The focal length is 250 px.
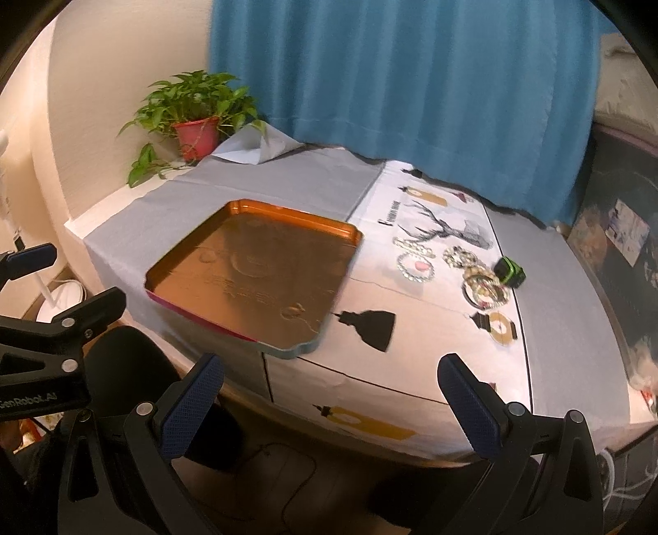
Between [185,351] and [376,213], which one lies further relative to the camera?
[376,213]

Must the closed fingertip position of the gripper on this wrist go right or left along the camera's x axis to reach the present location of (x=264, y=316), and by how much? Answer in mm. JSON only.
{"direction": "left", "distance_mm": 75}

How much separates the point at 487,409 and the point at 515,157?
27.87 inches

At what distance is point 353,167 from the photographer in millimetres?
688

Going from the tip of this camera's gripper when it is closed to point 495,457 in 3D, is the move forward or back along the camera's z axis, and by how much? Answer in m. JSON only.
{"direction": "back", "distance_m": 0.077}

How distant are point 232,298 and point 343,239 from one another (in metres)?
0.199

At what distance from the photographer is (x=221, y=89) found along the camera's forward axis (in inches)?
19.78

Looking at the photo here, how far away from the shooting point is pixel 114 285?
1.133ft

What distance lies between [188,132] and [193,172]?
125 mm

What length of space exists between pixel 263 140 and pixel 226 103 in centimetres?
16.8

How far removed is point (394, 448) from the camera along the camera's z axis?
0.310m

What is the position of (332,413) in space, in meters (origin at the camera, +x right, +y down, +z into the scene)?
(0.003, 0.172, 0.290)

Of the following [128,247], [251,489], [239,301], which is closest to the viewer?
[239,301]

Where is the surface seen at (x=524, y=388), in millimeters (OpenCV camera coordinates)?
(242, 136, 222)

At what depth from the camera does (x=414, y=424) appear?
0.241 metres

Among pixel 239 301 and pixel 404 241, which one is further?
pixel 404 241

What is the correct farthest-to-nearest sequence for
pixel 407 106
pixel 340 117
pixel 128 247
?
pixel 340 117
pixel 407 106
pixel 128 247

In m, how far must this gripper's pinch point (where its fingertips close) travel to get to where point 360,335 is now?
0.148

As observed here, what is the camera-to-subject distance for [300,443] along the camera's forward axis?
59.6 centimetres

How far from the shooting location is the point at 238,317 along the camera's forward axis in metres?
0.271

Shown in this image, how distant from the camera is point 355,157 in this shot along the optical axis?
29.50 inches

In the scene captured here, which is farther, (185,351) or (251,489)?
(251,489)

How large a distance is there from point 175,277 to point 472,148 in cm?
74.9

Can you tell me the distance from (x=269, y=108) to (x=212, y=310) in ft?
2.319

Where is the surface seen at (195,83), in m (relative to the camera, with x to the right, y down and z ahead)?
(-0.387, -0.561, 0.488)

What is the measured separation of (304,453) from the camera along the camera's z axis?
57.6cm

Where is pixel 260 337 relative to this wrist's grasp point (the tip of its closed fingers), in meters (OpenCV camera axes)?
(-0.075, 0.026, 0.127)
